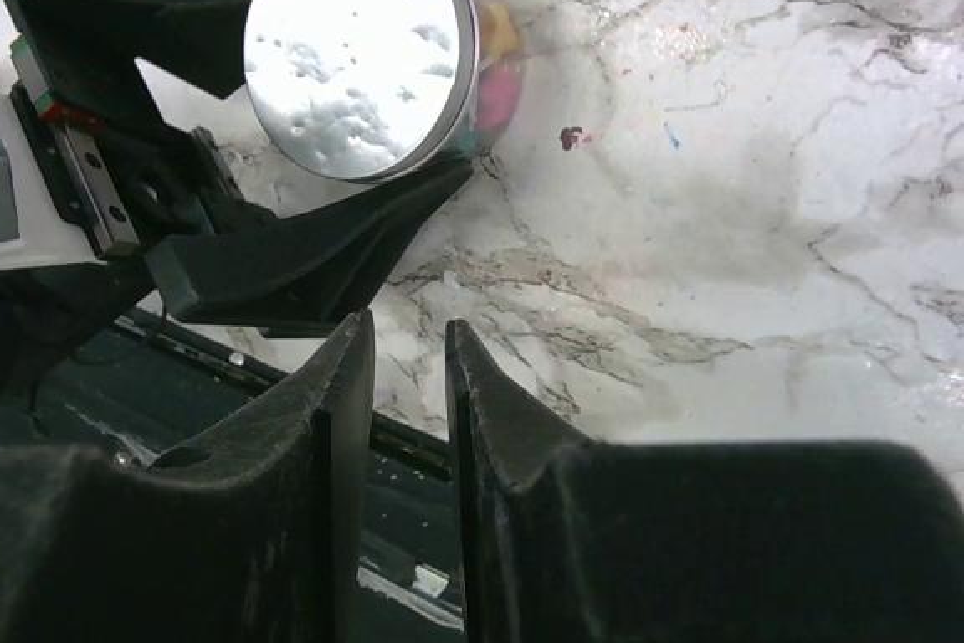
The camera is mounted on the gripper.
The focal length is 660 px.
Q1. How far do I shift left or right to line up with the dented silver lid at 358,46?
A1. left by 1.7cm

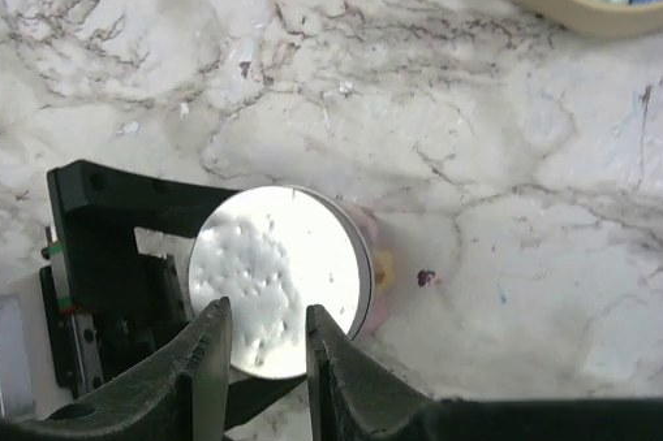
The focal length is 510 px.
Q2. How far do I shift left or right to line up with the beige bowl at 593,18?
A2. right by 12.2cm

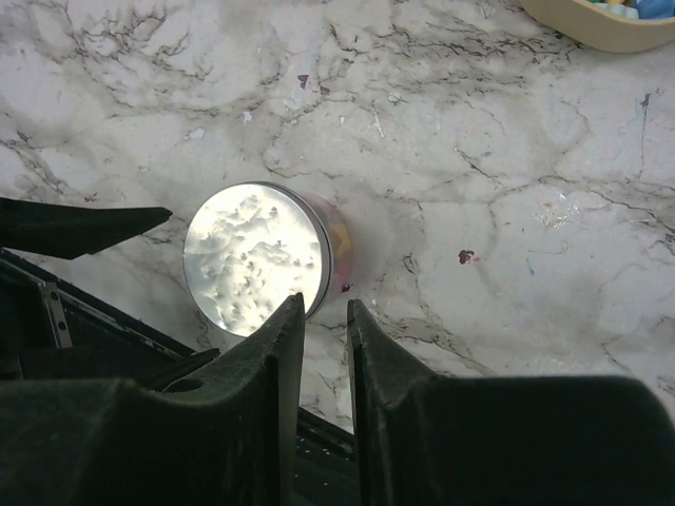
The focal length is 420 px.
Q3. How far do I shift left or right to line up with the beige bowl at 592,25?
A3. right by 12.4cm

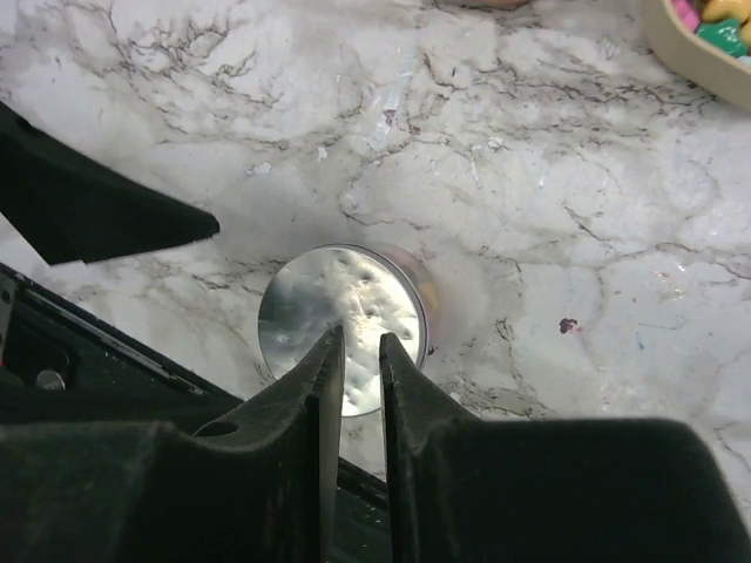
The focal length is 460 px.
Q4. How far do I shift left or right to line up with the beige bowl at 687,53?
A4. right by 13.5cm

